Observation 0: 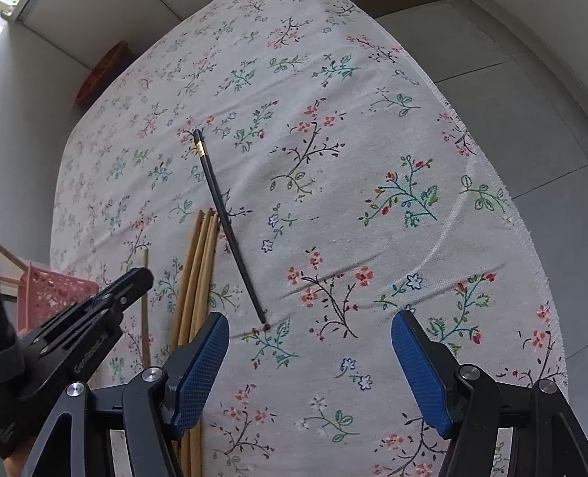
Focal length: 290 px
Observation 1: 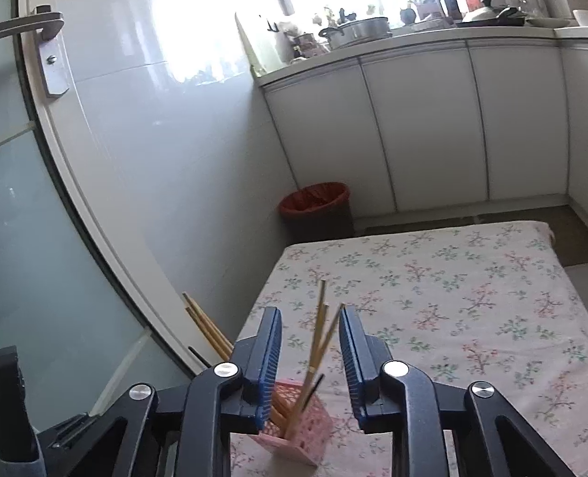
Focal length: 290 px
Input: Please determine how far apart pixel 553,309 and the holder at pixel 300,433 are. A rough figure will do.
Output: It comes to 16 inches.
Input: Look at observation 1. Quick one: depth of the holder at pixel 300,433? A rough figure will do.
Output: 9 inches.
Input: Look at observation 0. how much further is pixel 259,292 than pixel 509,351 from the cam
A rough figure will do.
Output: Around 3 inches, I think.
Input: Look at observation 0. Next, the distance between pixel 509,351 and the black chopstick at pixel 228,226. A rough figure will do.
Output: 8 inches or so.
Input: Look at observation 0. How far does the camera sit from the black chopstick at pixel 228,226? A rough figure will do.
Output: About 9 inches.
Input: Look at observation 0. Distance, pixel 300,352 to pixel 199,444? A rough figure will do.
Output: Just about 5 inches.
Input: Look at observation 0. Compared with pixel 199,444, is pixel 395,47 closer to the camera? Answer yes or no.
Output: no
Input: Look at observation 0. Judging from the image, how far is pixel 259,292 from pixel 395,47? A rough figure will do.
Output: The distance is about 10 inches.
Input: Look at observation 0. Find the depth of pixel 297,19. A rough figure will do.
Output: About 10 inches from the camera.
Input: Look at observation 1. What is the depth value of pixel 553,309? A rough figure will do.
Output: Estimated at 12 inches.
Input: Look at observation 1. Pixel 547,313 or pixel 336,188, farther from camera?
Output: The more distant is pixel 336,188.
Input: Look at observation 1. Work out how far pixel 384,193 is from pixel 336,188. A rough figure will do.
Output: I get 8 inches.
